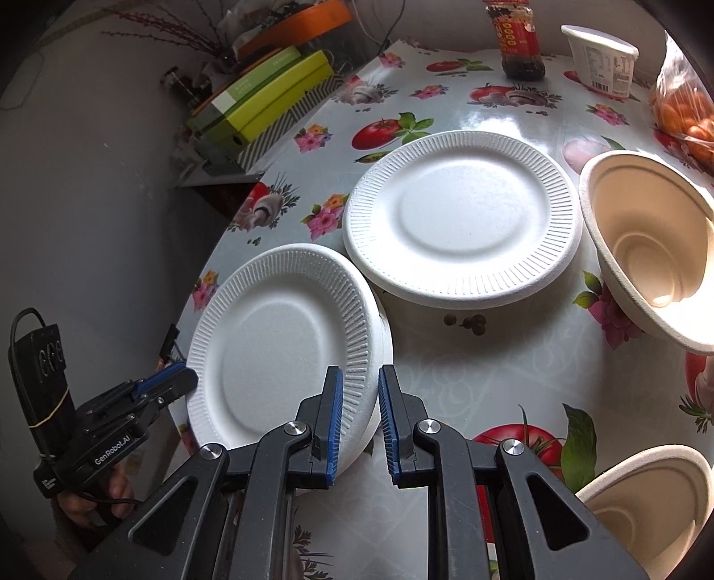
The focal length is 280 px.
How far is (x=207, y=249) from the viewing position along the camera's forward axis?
1.014 meters

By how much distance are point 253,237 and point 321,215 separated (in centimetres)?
9.8

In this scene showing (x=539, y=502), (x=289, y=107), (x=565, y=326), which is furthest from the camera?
(x=289, y=107)

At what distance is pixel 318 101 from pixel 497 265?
1.765 feet

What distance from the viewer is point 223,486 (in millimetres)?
61

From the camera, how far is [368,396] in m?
0.125

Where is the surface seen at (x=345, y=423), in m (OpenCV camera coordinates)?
(-0.005, 0.058, 0.126)

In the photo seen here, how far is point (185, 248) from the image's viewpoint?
94.0cm

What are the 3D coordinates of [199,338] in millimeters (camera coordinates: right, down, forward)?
(-133, 30, 205)

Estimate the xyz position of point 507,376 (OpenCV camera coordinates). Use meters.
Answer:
(0.080, 0.039, 0.127)

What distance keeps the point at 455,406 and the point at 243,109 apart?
52.7 cm

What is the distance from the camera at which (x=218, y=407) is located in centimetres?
17.8

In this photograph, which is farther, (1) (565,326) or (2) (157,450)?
(2) (157,450)

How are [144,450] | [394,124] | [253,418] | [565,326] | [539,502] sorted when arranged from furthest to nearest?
[144,450]
[394,124]
[253,418]
[565,326]
[539,502]

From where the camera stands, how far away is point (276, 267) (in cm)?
19.8

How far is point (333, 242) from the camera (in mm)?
232

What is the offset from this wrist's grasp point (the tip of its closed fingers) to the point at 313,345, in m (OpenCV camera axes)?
(-0.028, -0.011, 0.038)

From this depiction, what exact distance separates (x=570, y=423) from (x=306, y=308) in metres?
0.175

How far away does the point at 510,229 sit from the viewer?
15.7cm

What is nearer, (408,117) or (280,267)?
(280,267)

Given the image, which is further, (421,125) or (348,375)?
(421,125)

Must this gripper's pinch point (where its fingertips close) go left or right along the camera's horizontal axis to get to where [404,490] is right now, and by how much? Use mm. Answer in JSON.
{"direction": "right", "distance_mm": 25}

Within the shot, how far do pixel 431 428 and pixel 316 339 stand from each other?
10.5cm

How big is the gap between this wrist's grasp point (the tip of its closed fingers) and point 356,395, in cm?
0.9

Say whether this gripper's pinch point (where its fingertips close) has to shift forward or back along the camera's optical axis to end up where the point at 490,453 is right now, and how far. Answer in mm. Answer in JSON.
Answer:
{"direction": "back", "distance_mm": 61}

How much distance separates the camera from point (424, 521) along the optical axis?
0.110 metres

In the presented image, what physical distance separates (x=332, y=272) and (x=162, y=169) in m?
1.035
